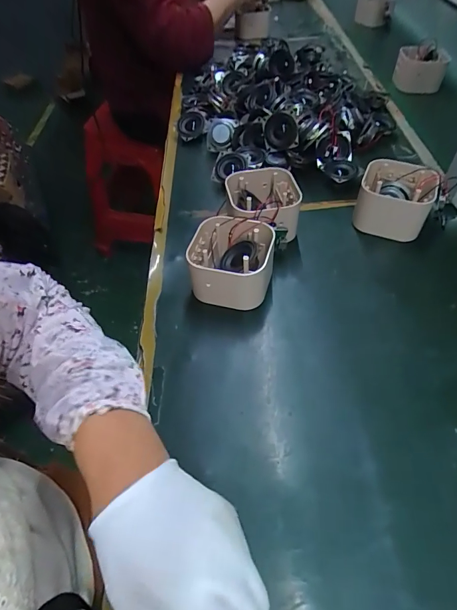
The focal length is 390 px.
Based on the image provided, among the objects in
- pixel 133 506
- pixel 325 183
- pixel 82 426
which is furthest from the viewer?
pixel 325 183

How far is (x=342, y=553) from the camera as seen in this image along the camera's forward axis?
0.290 metres

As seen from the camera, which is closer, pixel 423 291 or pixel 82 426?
pixel 82 426

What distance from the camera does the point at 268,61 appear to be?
2.426ft

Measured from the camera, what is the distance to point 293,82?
28.80 inches

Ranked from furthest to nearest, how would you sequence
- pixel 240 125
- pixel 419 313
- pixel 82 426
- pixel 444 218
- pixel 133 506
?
1. pixel 240 125
2. pixel 444 218
3. pixel 419 313
4. pixel 82 426
5. pixel 133 506

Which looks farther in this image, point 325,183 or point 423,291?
point 325,183

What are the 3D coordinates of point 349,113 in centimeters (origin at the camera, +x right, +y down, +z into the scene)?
(19.8, -31.4, 63.1)

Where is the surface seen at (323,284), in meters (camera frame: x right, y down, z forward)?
(0.113, -0.025, 0.460)

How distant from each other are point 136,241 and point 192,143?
2.641 feet

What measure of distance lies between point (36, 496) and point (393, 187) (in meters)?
0.524

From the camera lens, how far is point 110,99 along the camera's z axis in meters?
1.046

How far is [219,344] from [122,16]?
2.437ft

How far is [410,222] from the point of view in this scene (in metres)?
0.478

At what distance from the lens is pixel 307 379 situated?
376mm

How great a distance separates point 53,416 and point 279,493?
0.622 feet

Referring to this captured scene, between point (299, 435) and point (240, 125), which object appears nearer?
point (299, 435)

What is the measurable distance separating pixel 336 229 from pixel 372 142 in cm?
21.8

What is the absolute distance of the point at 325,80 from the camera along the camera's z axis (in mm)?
718

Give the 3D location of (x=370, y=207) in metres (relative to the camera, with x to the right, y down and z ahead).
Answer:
(0.177, -0.121, 0.481)

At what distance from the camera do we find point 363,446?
1.099ft

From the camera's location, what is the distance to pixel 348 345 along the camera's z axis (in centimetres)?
39.3

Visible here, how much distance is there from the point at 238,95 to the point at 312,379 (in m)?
0.541
